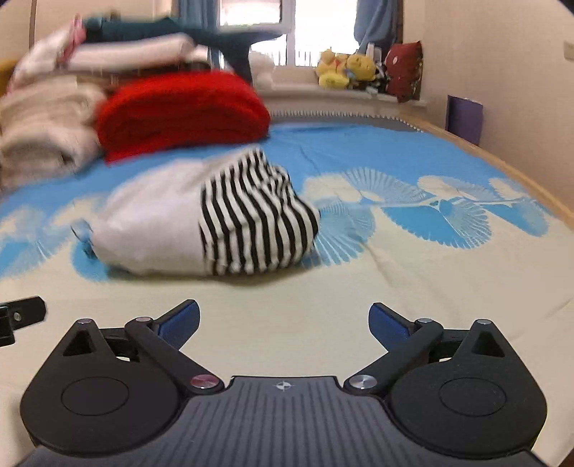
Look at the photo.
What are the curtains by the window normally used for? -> They are used to block light and give privacy.
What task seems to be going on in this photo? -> Handling or folding cloth on a bed
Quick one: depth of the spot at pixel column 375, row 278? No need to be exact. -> 13 inches
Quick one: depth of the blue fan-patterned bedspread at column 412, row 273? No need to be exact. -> 13 inches
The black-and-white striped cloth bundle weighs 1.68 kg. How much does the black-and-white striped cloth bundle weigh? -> 1.68 kg
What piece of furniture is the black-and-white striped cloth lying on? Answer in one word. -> Bed
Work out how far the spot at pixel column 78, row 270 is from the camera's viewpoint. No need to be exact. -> 13 inches
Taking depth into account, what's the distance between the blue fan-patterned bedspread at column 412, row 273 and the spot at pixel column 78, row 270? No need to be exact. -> 20 inches
